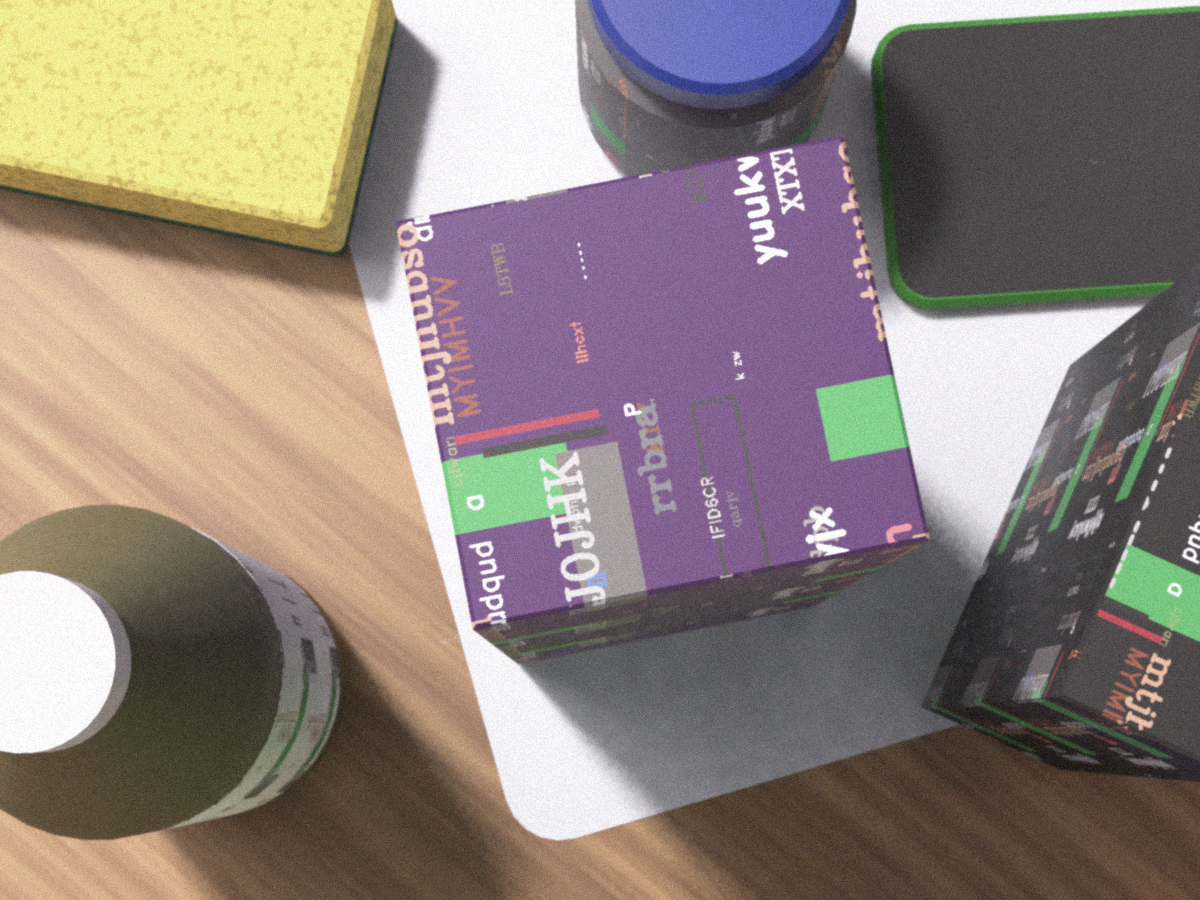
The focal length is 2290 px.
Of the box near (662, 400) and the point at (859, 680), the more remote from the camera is the point at (859, 680).
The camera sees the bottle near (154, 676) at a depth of 16.0 in.
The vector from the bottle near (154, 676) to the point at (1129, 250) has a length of 11.2 in.
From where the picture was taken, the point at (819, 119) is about 22.4 in away.
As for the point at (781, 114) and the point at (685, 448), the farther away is the point at (781, 114).
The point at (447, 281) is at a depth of 14.9 in.
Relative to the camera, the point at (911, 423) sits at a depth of 22.8 in.
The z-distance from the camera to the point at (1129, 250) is 22.7 in.
